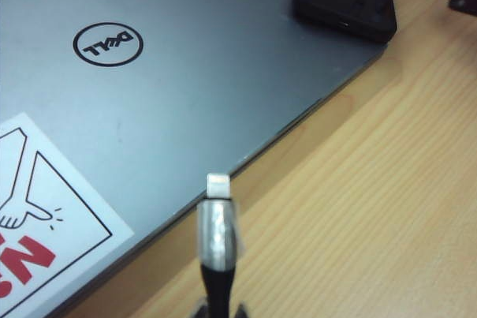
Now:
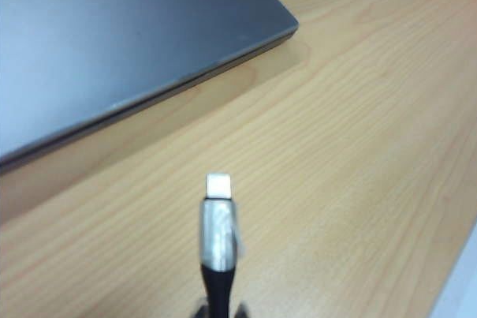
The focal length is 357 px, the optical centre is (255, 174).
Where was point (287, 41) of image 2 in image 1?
[376, 61]
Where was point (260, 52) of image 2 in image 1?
[353, 78]
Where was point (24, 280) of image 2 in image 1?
out of view
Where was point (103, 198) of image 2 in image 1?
[244, 242]
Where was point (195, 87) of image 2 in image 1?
[300, 125]
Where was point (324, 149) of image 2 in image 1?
[438, 162]
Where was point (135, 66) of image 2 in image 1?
[250, 120]
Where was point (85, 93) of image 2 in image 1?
[217, 153]
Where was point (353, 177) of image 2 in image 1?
[476, 187]
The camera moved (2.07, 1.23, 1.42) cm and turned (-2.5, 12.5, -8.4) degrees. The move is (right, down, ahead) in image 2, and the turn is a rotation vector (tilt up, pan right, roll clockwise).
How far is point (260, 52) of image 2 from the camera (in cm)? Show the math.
Match in image 1: (353, 78)
Lens distortion: small
Without the rotation = (353, 78) rotated by (2.5, -12.5, 8.4) degrees = (287, 75)
Parallax in x = 287 - 260 = 27 px
Pixels from centre = 287 - 255 = 32 px
Depth = (focal length · move right - pixels from centre · move ahead) / parallax = (357 · 2.07 - 32 · 1.42) / 27 = (738.99 - 45.44) / 27 = 693.55 / 27 = 25.7 cm
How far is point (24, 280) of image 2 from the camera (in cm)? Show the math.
Match in image 1: out of view, so can't triangulate
Depth ≈ 14.2 cm
